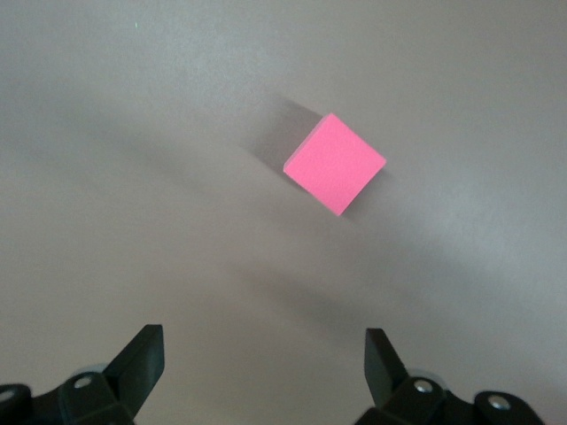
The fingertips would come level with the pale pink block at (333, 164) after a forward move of 12.1 centimeters.
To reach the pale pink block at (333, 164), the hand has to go right.
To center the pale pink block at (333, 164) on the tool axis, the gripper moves 4.8 centimeters to the right and 9.4 centimeters up.
